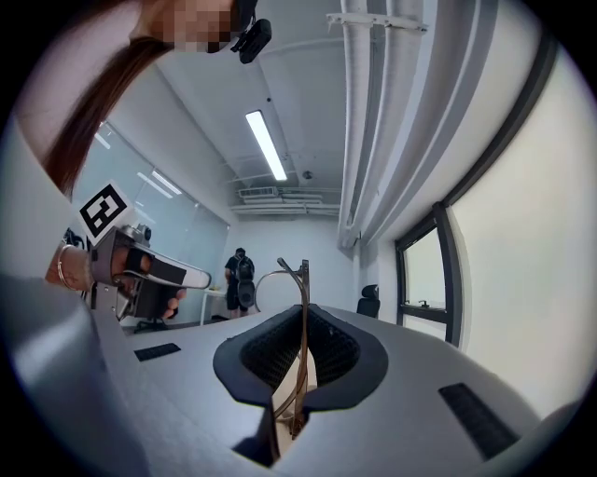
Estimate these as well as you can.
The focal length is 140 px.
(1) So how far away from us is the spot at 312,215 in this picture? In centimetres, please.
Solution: 330.8
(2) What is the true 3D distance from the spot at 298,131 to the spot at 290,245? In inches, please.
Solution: 87.2
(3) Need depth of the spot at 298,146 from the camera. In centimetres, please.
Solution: 219.5
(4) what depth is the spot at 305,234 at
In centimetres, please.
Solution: 316.5
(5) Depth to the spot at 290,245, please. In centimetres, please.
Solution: 311.6
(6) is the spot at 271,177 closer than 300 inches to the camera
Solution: Yes.
